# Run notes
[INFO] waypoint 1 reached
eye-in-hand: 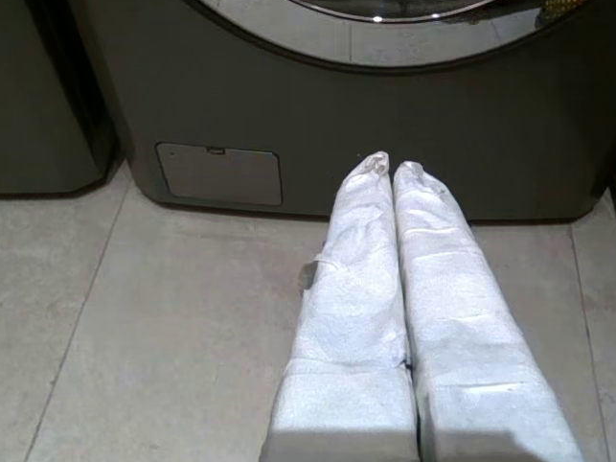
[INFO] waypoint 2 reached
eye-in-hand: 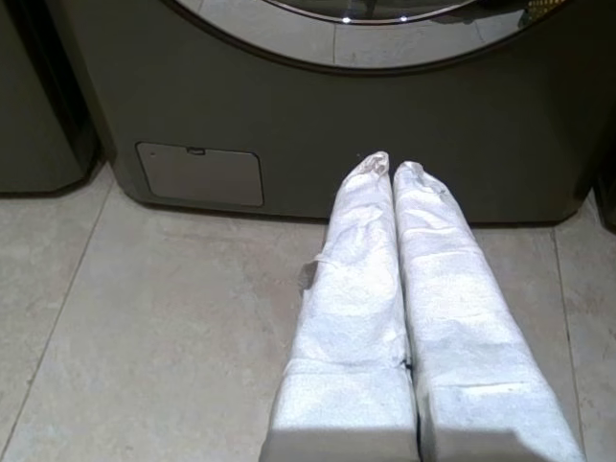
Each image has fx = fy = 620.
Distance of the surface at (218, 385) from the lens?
around 30.4 inches
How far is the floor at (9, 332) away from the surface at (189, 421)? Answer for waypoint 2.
around 11.0 inches
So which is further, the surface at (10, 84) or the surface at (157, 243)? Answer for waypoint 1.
the surface at (157, 243)
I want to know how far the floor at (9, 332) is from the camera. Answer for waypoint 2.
around 32.8 inches
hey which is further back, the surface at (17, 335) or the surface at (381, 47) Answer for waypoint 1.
the surface at (17, 335)
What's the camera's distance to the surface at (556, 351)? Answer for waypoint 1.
around 30.6 inches
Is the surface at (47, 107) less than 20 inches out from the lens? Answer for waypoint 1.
no
